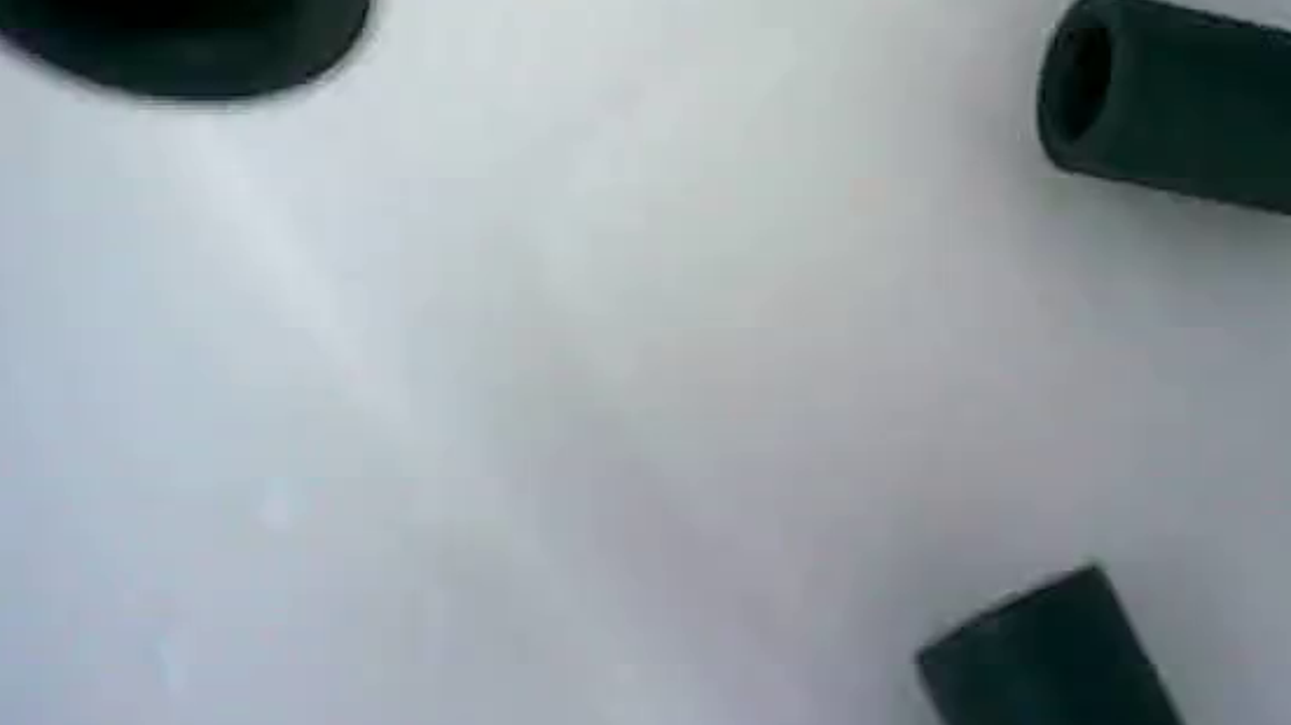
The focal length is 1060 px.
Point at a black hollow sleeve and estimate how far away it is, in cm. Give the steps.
Location: (1161, 94)
Edge pixels: (1217, 199), (1252, 24)
Size in pixels = sqrt((1252 - 1217)^2 + (199 - 24)^2) = 178 px
True size: about 1.8 cm
Distance from the camera = focal length * true size / size in pixels = 1060 * 1.8 / 178 = 10.7 cm
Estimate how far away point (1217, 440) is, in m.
0.12
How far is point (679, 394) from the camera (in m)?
0.10
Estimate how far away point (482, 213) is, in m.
0.10
